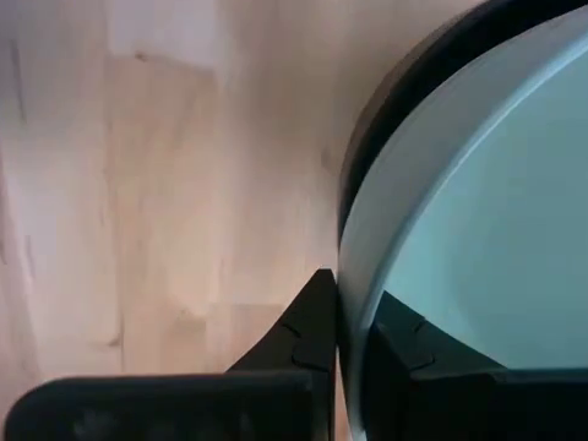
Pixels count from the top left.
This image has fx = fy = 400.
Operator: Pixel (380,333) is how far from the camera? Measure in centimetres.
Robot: 7.2
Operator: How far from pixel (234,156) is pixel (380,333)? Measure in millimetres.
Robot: 132
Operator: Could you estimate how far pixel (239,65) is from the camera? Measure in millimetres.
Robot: 170
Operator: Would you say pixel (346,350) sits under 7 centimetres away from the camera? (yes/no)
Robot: no
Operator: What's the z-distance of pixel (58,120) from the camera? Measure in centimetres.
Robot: 17.3
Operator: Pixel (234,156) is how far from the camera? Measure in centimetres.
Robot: 18.7
